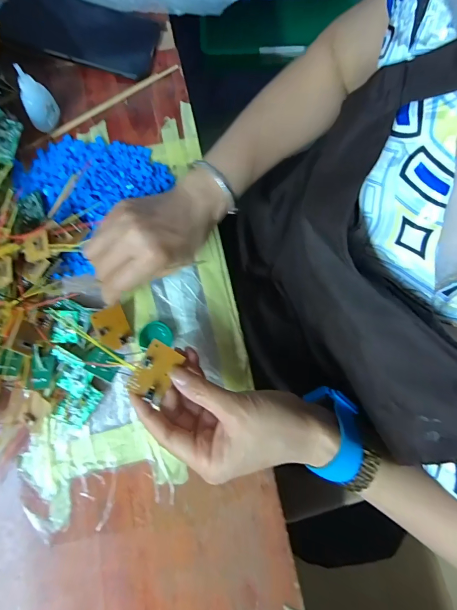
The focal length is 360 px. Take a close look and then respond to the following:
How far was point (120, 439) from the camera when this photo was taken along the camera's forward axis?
353mm

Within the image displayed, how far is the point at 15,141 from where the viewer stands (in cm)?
30.8

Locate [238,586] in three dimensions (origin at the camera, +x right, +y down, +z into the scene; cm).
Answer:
(0.2, 24.0, 36.5)

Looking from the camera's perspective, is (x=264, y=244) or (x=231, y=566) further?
(x=264, y=244)

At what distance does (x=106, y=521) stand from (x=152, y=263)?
0.794 ft

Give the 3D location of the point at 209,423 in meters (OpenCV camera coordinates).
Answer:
(-0.019, 0.089, 0.302)

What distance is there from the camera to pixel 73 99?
1.179 feet

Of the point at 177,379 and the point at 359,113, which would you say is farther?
the point at 177,379

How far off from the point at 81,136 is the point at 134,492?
363 mm

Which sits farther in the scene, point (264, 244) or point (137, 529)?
point (264, 244)

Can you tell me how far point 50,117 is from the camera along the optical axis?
33.9 cm

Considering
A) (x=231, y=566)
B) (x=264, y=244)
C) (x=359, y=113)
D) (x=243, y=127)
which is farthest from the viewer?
(x=264, y=244)

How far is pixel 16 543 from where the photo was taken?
0.34 meters

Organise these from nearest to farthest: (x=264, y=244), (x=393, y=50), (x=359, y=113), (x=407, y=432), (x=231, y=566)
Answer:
(x=393, y=50) → (x=359, y=113) → (x=407, y=432) → (x=231, y=566) → (x=264, y=244)

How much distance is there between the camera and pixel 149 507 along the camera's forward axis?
35.7 centimetres

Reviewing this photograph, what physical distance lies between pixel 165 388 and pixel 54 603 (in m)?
0.22

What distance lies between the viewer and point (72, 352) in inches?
13.01

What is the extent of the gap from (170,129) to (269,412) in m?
0.30

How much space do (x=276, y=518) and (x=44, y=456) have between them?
0.22m

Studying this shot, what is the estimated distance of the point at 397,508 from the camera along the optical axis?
1.054 feet

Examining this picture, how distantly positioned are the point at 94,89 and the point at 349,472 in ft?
1.44

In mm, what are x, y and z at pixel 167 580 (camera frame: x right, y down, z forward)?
(-60, 235, 355)

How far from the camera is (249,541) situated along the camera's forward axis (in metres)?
0.37
